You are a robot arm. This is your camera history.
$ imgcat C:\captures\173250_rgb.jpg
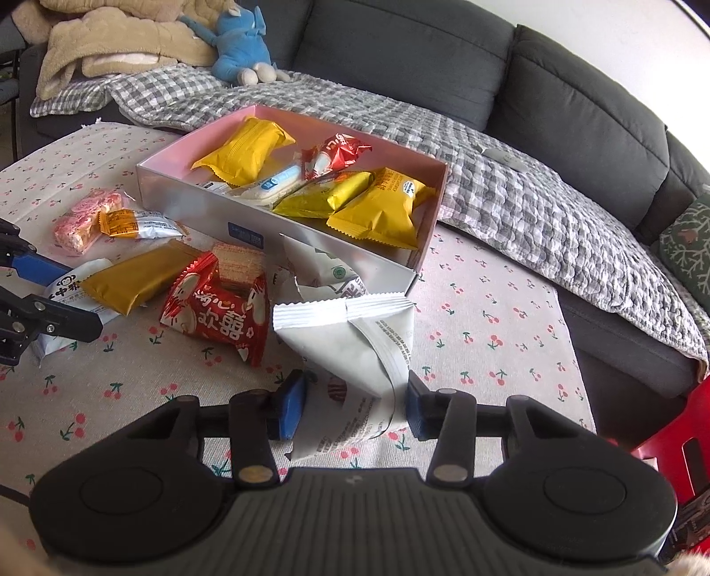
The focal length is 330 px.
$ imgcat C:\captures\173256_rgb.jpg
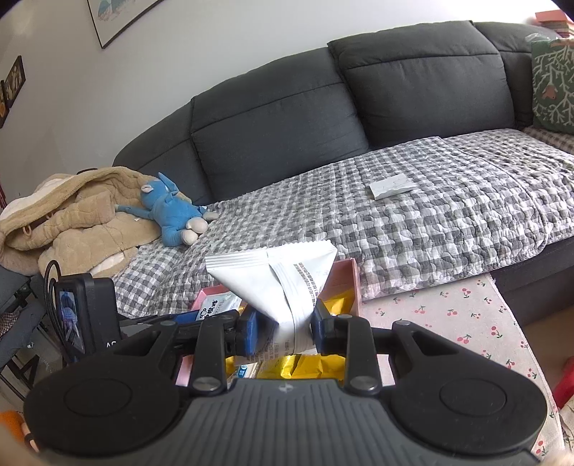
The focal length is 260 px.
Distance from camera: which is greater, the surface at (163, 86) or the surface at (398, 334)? The surface at (163, 86), I'd say.
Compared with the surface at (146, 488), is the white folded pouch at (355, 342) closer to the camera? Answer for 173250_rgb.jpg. no
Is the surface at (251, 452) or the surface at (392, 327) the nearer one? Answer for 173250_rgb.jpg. Looks like the surface at (251, 452).
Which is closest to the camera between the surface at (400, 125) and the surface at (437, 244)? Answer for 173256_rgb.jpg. Going with the surface at (437, 244).
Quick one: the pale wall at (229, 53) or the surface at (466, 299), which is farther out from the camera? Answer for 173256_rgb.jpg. The pale wall at (229, 53) is further away.
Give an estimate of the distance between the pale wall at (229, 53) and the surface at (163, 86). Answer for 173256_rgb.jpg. It comes to 0.361 m.
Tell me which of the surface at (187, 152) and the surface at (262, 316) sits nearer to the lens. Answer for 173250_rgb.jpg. The surface at (262, 316) is nearer the lens.
